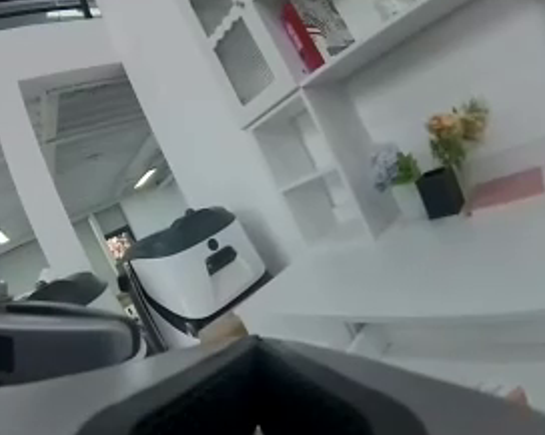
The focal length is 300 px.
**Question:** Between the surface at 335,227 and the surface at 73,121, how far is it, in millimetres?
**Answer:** 2971 millimetres

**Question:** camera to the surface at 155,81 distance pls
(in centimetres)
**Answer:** 174.0 centimetres

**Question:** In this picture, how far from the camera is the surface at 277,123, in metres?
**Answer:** 1.104 metres

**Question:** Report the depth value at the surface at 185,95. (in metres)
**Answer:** 1.577 metres

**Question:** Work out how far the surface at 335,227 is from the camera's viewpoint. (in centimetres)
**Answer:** 120.1 centimetres

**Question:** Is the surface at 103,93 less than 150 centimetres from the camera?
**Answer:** No

